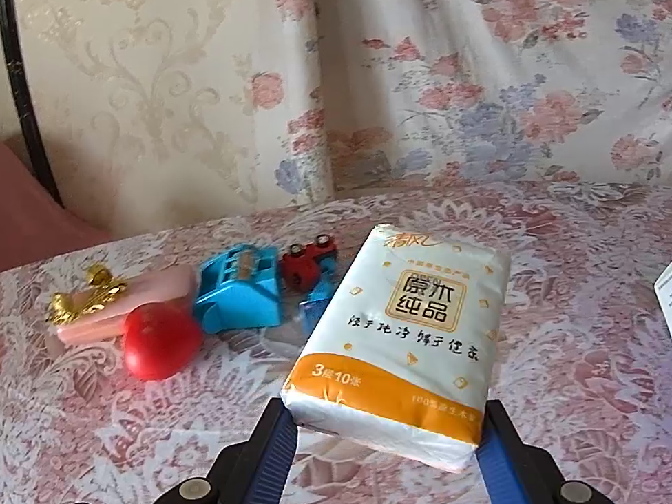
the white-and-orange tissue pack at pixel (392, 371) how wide 4.8 centimetres
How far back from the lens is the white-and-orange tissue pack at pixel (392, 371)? 10.5 centimetres
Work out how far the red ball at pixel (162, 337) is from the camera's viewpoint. 28.4 centimetres
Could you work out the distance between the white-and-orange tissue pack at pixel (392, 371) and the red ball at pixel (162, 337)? 24.4 centimetres
